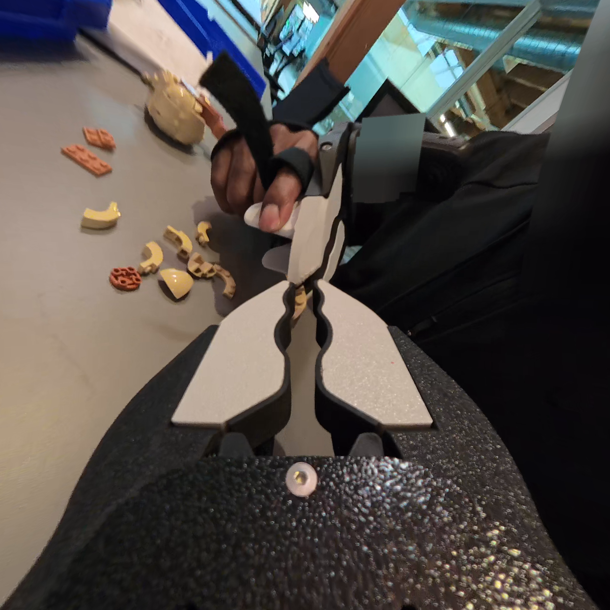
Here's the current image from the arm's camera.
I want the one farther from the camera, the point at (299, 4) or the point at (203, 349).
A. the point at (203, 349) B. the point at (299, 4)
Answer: B.
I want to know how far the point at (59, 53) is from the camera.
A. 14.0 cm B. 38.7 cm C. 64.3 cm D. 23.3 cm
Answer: D.
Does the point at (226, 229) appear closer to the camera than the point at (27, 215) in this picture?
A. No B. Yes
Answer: A.
